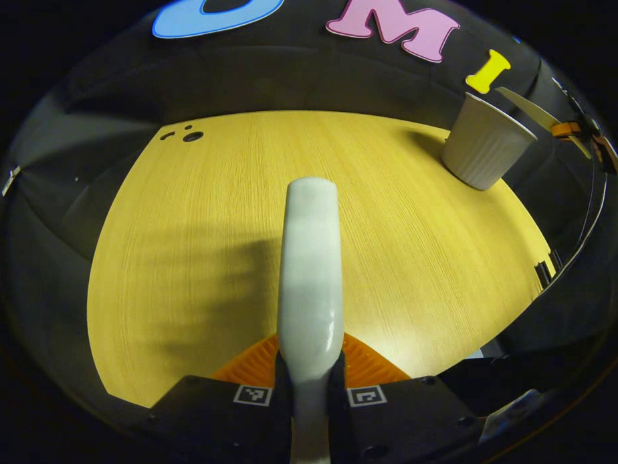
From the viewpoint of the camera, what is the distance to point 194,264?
9.67 inches

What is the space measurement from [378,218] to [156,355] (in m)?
0.385

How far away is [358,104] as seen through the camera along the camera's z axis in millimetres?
552

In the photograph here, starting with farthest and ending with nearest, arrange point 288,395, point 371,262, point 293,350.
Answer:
point 371,262 > point 293,350 > point 288,395

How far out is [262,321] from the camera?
21.6 centimetres

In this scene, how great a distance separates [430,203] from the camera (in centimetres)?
36.5

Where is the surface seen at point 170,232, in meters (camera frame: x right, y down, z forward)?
(-0.203, -0.002, 0.268)

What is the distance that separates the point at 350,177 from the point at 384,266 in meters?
0.204

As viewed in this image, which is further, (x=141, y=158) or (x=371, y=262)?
(x=141, y=158)

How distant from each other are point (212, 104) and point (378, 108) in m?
0.514

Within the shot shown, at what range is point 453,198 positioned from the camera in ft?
1.260

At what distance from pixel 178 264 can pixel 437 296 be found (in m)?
0.359

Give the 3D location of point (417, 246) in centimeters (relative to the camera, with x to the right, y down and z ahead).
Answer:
(16.7, 2.5, 30.1)

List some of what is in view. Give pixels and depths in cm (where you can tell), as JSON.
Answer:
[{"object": "white ribbed garbage bin", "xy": [485, 149]}, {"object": "wooden desktop", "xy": [180, 260], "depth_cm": 24.5}]

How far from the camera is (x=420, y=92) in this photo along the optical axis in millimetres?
486

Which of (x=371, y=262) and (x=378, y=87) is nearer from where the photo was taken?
(x=371, y=262)

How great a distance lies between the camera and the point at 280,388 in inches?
2.60

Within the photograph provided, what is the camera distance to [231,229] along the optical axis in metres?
0.285
